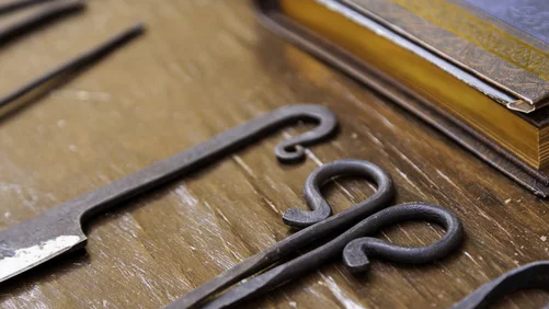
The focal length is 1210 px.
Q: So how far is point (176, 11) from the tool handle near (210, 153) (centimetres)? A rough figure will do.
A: 13
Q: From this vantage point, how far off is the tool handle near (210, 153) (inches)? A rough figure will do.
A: 16
